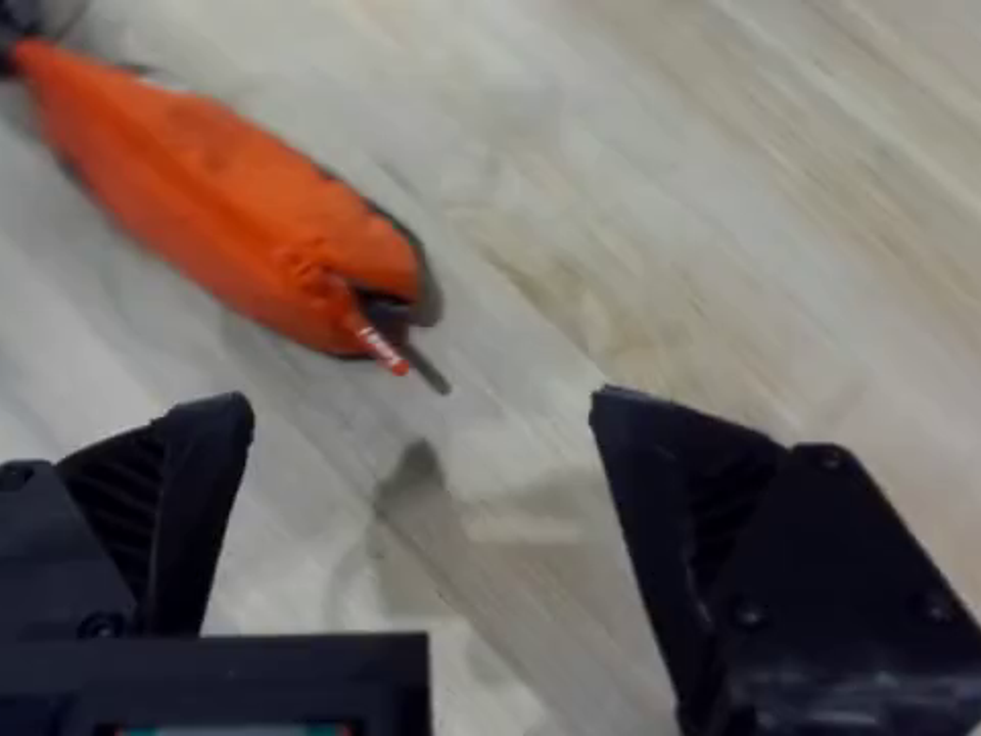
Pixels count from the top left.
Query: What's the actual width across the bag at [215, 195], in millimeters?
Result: Around 81 mm.
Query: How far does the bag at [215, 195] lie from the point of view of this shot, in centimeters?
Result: Around 32.6 cm.
